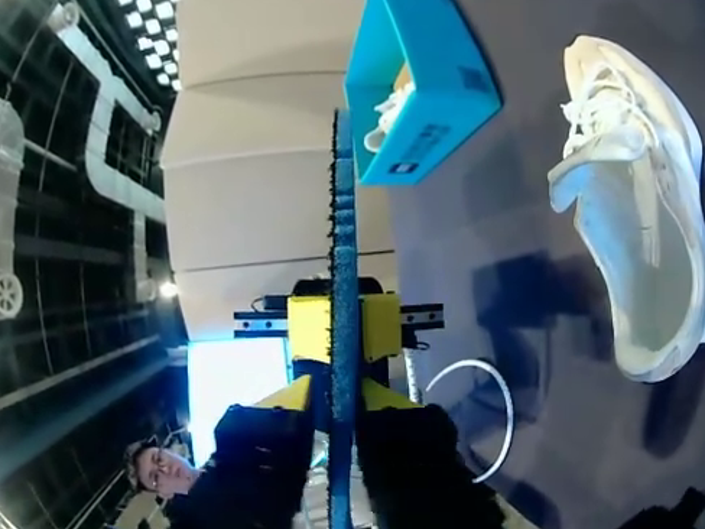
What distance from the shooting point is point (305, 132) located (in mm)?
1779

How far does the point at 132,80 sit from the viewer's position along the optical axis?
3.93m

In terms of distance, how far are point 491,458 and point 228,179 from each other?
6.083 ft

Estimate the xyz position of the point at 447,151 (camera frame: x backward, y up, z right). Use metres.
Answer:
(-0.515, 0.208, 0.176)

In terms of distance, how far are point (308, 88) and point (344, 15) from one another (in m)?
0.71

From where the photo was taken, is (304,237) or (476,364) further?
(304,237)

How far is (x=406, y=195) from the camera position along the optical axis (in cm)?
78.0

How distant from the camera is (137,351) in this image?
190.30 inches

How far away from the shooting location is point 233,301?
1.87 m

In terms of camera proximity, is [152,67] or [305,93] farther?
[152,67]

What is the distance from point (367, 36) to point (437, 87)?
32.3 cm

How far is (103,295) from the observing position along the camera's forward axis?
398.3cm

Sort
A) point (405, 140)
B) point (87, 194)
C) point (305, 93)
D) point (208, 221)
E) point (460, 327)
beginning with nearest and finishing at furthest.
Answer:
point (405, 140)
point (460, 327)
point (208, 221)
point (305, 93)
point (87, 194)

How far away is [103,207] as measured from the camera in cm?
394.0

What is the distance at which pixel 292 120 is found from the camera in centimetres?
179.1

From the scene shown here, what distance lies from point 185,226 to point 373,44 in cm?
163.3

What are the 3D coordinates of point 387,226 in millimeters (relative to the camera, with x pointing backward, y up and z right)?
(-1944, 246, 229)

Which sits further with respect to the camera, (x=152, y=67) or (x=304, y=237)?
(x=152, y=67)

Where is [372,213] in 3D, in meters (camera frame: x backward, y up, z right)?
(-1.910, 0.325, 0.125)

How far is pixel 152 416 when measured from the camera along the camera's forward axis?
4.92 metres

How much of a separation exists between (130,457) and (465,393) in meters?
0.98

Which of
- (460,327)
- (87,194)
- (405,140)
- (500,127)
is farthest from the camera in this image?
(87,194)

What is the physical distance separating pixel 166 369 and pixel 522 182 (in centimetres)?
741.1
